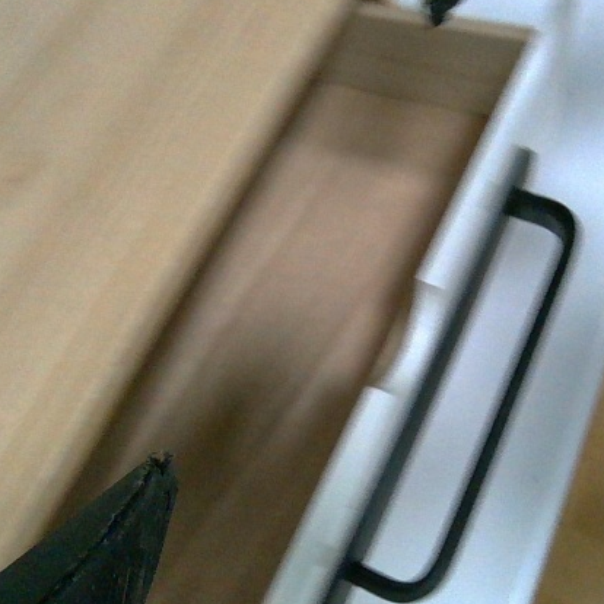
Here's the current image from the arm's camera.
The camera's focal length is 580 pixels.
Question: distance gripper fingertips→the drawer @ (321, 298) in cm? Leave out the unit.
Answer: 20.2

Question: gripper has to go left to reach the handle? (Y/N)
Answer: N

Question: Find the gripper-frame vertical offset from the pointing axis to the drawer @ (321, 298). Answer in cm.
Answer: down 6.1

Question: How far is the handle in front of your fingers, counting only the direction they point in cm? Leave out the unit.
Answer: 16.5

